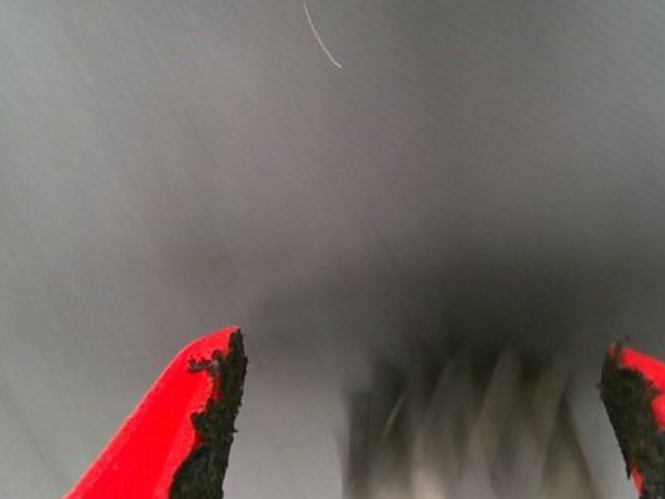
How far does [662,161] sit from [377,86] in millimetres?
48

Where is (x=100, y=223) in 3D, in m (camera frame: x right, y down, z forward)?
(-0.039, -0.005, 0.101)

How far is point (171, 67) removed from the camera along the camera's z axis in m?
0.085

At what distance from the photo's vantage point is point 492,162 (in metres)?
0.091

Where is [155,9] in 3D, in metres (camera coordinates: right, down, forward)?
(-0.024, -0.033, 0.080)

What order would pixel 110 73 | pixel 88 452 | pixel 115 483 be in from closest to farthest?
pixel 115 483, pixel 110 73, pixel 88 452

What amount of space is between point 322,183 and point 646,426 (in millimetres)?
58

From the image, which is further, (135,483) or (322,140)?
(322,140)

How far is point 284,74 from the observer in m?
0.085

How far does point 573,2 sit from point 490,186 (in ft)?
0.099

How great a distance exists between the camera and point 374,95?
0.086 meters

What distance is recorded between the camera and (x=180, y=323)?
113 mm

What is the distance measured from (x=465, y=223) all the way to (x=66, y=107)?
0.216 feet

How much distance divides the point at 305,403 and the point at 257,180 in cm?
5.3

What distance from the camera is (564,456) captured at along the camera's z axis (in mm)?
87

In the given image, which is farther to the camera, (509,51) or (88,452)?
(88,452)

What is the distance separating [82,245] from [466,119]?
0.069 m

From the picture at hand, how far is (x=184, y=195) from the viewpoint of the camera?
0.097 metres

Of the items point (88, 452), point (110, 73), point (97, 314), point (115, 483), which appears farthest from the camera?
point (88, 452)

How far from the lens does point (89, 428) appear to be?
131mm

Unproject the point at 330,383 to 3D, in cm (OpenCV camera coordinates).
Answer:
(0.0, 2.7, 12.1)

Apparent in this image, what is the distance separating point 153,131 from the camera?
0.297 ft

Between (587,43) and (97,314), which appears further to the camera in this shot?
(97,314)
